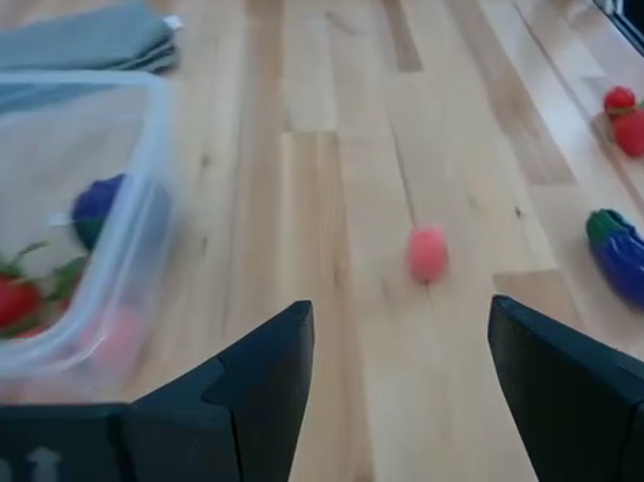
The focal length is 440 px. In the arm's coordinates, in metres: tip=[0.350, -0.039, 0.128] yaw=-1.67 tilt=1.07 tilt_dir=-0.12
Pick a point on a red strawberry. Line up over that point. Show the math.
Red strawberry: at (636, 127)
Going straight down, the gripper lands at: (368, 465)
Offset right in the picture ≈ 0.211 m
Offset up in the picture ≈ 0.235 m
Picture right, in the arm's axes = (cos(yaw), sin(yaw)) = (cos(-1.67), sin(-1.67)) = (-0.099, -0.995)
Picture up, in the arm's axes = (-sin(yaw), cos(yaw)) = (0.995, -0.099)
Move = offset right * picture right + offset up * picture up = 0.211 * (-0.099, -0.995) + 0.235 * (0.995, -0.099) = (0.213, -0.233) m
Goal = tip + move = (0.350, -0.039) + (0.213, -0.233) = (0.563, -0.272) m
Distance to move = sqrt(0.213^2 + (-0.233)^2) = 0.316 m
Lined up already (within 0.02 m)? 0.316 >= 0.02, so no
